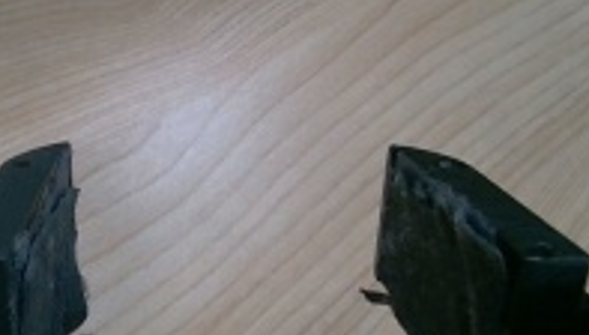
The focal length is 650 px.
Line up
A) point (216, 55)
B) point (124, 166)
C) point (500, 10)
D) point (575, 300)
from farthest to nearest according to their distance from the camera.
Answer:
point (500, 10) → point (216, 55) → point (124, 166) → point (575, 300)

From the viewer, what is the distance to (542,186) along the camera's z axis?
0.792ft

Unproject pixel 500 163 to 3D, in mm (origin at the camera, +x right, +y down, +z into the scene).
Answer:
(68, -1, 237)

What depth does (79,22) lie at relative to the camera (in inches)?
6.94

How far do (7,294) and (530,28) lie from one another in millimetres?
261

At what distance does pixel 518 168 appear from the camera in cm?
24.0

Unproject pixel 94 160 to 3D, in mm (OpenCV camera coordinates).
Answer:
(-51, -2, 159)

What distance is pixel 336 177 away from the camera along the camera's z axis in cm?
19.7

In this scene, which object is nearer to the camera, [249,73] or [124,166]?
[124,166]

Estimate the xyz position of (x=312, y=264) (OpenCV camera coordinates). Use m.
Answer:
(0.004, 0.026, 0.178)

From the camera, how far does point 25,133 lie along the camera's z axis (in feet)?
0.50

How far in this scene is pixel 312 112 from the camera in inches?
8.05

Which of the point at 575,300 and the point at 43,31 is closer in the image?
the point at 575,300

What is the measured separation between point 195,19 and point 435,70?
9.1 centimetres

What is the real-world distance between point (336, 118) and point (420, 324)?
0.12m

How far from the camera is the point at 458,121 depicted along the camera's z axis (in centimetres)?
23.6

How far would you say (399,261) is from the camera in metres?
0.10

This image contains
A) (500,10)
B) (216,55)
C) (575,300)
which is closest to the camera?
(575,300)

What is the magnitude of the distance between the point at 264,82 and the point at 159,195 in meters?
0.06

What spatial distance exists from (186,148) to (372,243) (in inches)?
2.36

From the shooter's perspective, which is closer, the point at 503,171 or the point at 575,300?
the point at 575,300

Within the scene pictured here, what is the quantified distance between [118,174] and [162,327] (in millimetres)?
40

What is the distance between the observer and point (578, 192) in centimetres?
25.0
